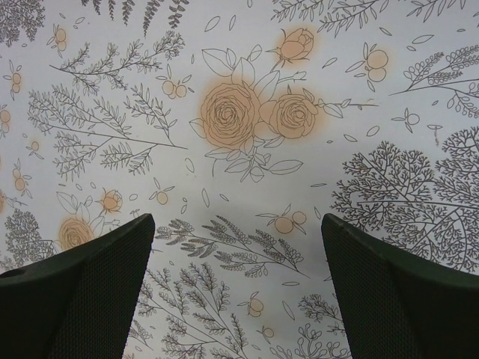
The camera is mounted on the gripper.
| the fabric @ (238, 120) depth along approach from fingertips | 6.8 cm |
